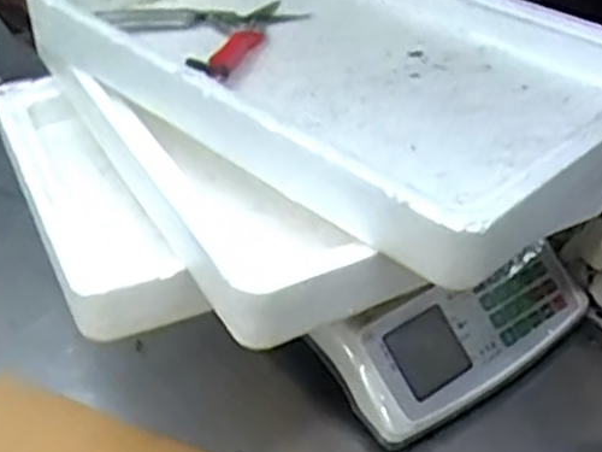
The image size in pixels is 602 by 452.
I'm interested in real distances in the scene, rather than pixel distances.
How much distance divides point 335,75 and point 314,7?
129 mm

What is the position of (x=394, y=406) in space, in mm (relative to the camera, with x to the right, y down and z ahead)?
(66, 128, 558)

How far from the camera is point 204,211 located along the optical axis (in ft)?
1.867

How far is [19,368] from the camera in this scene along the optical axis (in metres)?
0.634

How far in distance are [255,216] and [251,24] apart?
195 millimetres

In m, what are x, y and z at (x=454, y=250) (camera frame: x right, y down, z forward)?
(0.078, 0.012, 0.397)

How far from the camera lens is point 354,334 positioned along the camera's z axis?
57.7 cm

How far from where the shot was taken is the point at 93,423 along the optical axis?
0.549 metres

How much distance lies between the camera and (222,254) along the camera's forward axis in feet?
1.830

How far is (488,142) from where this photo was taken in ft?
1.678

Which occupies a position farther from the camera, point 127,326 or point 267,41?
point 267,41

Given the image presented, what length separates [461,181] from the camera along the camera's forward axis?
46.7 cm

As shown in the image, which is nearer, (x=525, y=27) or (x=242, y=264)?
(x=242, y=264)

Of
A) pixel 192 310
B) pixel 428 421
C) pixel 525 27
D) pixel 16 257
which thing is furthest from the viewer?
pixel 16 257

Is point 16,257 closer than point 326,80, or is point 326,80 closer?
point 326,80

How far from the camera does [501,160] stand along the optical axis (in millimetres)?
489

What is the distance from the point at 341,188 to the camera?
1.442ft

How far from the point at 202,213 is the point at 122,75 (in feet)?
0.374

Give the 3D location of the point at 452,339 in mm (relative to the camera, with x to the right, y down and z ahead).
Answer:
(116, 87, 600)

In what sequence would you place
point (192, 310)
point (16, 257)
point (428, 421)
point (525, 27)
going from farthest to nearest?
point (16, 257) > point (525, 27) > point (428, 421) > point (192, 310)

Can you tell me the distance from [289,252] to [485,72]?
226mm

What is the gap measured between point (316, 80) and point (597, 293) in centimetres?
30.0
